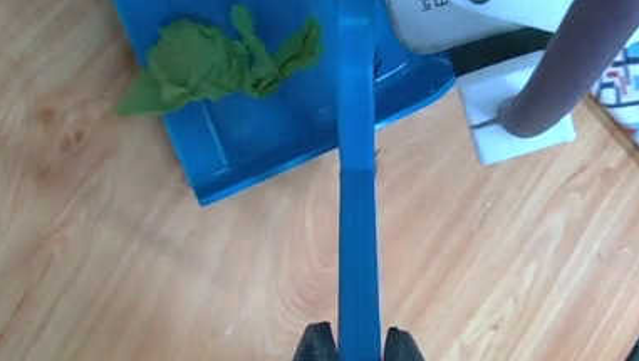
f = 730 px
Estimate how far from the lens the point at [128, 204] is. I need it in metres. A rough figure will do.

Around 0.26 metres

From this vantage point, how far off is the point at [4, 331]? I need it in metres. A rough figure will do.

Around 0.25 metres

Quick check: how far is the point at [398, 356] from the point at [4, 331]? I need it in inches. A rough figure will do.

Around 7 inches

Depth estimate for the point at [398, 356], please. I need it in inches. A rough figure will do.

Around 5 inches

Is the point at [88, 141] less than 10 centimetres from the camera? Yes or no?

No

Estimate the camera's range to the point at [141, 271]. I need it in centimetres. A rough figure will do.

Around 26 centimetres

